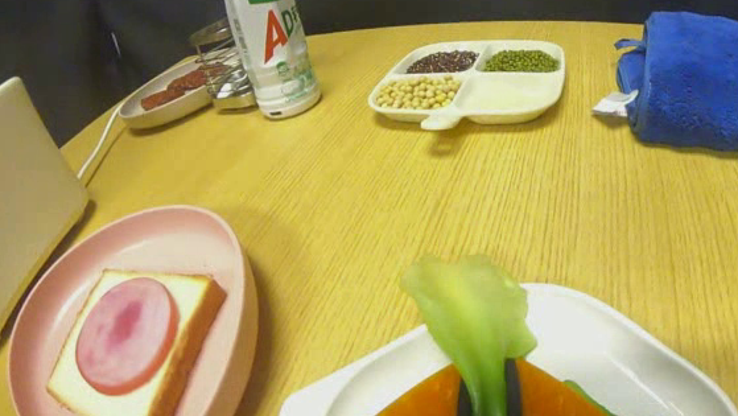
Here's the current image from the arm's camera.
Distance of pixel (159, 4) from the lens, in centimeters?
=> 86.4 centimeters
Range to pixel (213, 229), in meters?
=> 0.278 meters
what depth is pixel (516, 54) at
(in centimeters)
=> 41.8 centimeters
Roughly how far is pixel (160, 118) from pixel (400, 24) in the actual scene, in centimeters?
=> 43.6 centimeters
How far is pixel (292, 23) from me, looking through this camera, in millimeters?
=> 398 millimeters
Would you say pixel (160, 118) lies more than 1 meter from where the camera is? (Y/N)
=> N
